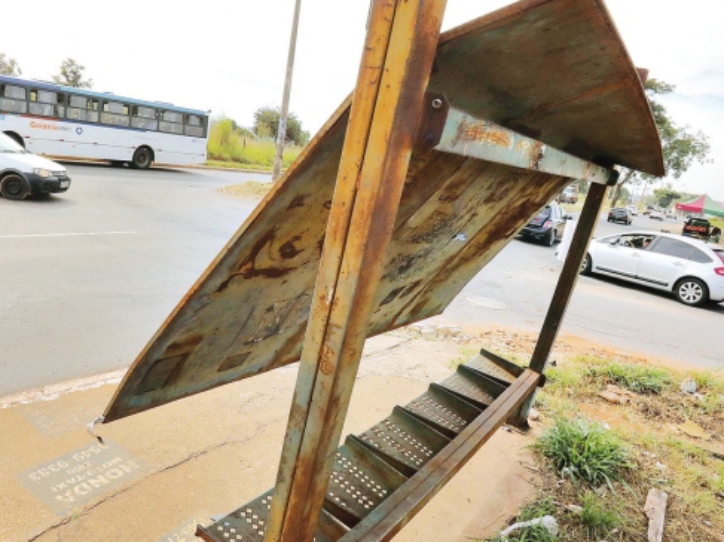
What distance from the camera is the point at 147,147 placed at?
20.4 m

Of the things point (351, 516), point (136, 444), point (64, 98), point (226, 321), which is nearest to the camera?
point (226, 321)

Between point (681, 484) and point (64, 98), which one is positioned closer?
point (681, 484)

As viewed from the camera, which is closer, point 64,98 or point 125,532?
point 125,532

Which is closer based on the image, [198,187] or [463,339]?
[463,339]

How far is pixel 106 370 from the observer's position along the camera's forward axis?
12.9 ft

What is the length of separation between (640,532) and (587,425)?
87 cm

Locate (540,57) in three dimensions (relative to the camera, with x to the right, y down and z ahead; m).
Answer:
(0.41, -0.51, 1.24)

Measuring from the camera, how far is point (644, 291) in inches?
462

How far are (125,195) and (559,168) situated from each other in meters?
13.5

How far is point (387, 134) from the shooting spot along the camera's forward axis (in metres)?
0.97

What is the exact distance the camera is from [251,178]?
2534 centimetres

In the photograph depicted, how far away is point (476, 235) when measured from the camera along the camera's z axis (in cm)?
262

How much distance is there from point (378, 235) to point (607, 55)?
2.35 ft

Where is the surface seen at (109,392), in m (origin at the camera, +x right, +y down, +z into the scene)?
(-1.87, 0.90, 3.57)

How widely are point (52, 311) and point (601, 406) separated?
531 cm

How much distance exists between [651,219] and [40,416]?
74387 millimetres

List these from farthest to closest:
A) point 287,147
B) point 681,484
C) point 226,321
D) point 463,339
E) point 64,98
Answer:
point 287,147 → point 64,98 → point 463,339 → point 681,484 → point 226,321

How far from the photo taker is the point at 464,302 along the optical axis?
8096 mm

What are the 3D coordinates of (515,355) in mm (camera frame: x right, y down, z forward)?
(1623, 910, 5749)

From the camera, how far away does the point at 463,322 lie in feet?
22.6

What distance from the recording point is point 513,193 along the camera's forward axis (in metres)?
2.38

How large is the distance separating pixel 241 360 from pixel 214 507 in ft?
3.86
